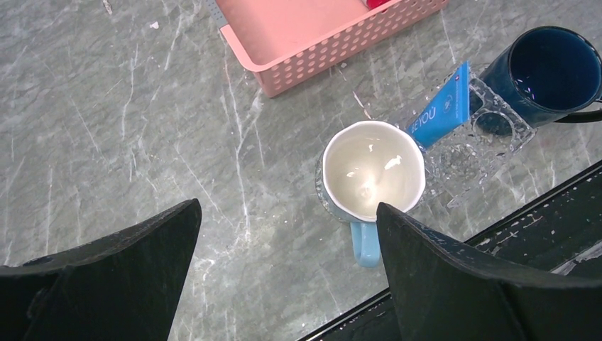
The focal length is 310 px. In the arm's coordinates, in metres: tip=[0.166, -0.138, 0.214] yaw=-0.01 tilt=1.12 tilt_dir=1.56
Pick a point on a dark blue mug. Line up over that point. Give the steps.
Dark blue mug: pixel (544, 74)
Spot straight below the gripper: (295, 230)
Offset right in the image ~ 0.274 m
Offset up in the image ~ 0.167 m
Image right, in the arm's axes = (cos(yaw), sin(yaw)) = (cos(-0.01), sin(-0.01)) = (1.000, -0.010)
Image up, in the arm's axes = (-sin(yaw), cos(yaw)) = (0.010, 1.000)
Move = offset right * image right + offset up * image up = 0.274 * (1.000, -0.010) + 0.167 * (0.010, 1.000) = (0.276, 0.164) m
New position = tip + move = (0.166, -0.138) + (0.276, 0.164) = (0.442, 0.026) m
Length of the move = sqrt(0.276**2 + 0.164**2) = 0.321 m
Lined up to begin with (within 0.02 m)? 0.321 >= 0.02, so no
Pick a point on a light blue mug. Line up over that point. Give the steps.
Light blue mug: pixel (370, 163)
Spot straight below the gripper: (295, 230)
Offset right in the image ~ 0.076 m
Offset up in the image ~ 0.063 m
Image right, in the arm's axes = (cos(yaw), sin(yaw)) = (cos(-0.01), sin(-0.01)) = (1.000, -0.010)
Image up, in the arm's axes = (-sin(yaw), cos(yaw)) = (0.010, 1.000)
Move = offset right * image right + offset up * image up = 0.076 * (1.000, -0.010) + 0.063 * (0.010, 1.000) = (0.077, 0.062) m
New position = tip + move = (0.166, -0.138) + (0.077, 0.062) = (0.243, -0.076) m
Length of the move = sqrt(0.077**2 + 0.062**2) = 0.099 m
Lined up to begin with (within 0.02 m)? 0.099 >= 0.02, so no
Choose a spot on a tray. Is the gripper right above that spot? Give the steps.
Tray: pixel (291, 37)
Spot straight below the gripper: (295, 230)
Offset right in the image ~ -0.007 m
Offset up in the image ~ 0.246 m
Image right, in the arm's axes = (cos(yaw), sin(yaw)) = (cos(-0.01), sin(-0.01)) = (1.000, -0.010)
Image up, in the arm's axes = (-sin(yaw), cos(yaw)) = (0.010, 1.000)
Move = offset right * image right + offset up * image up = -0.007 * (1.000, -0.010) + 0.246 * (0.010, 1.000) = (-0.005, 0.246) m
New position = tip + move = (0.166, -0.138) + (-0.005, 0.246) = (0.161, 0.108) m
Length of the move = sqrt((-0.005)**2 + 0.246**2) = 0.246 m
Lined up (within 0.02 m)? 0.246 >= 0.02, so no
